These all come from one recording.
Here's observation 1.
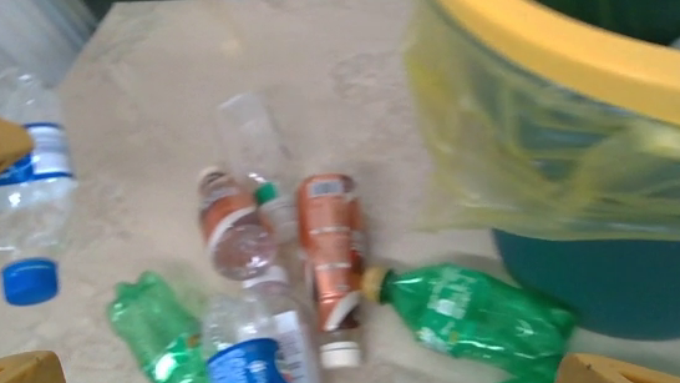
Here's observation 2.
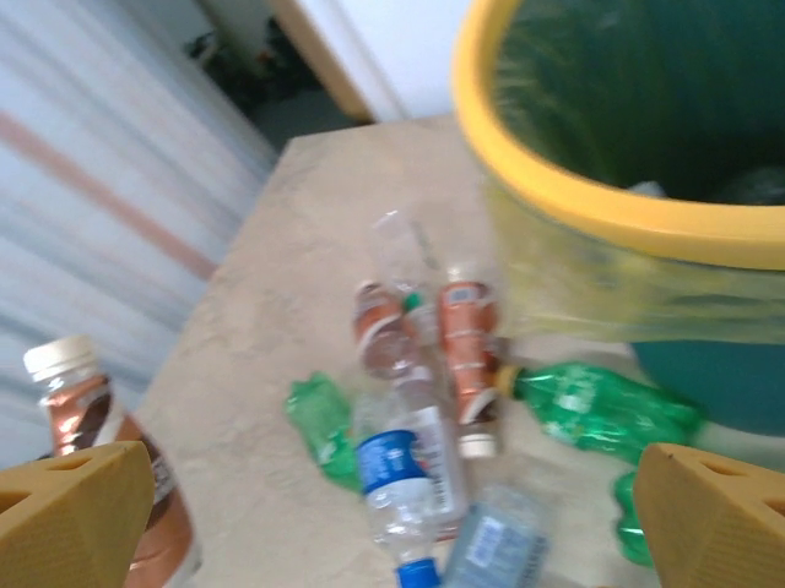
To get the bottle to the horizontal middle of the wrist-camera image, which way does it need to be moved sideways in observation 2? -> left
